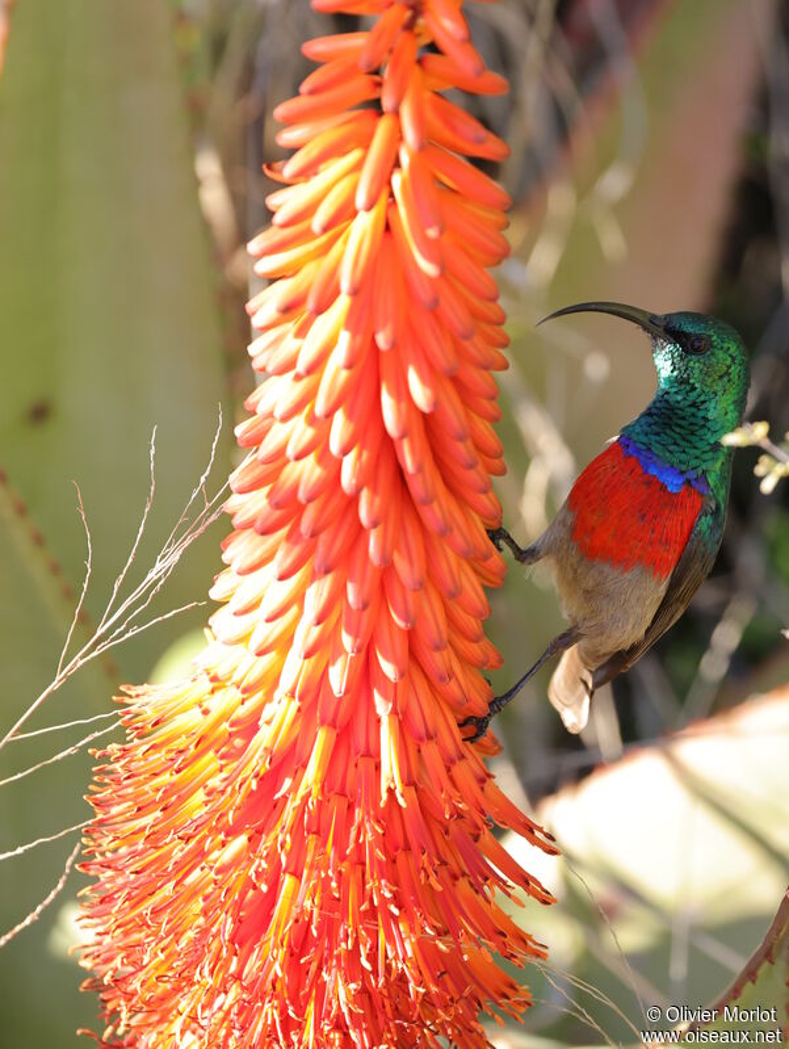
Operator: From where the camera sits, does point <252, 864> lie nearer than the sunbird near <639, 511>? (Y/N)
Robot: Y
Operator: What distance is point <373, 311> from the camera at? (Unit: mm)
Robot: 354 millimeters or so.
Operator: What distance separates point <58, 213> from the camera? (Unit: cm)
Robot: Somewhere near 47.1 centimeters.
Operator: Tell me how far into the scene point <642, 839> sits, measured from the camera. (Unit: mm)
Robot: Depth: 449 millimeters.
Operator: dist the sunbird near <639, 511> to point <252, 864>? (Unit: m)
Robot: About 0.129 meters apart.
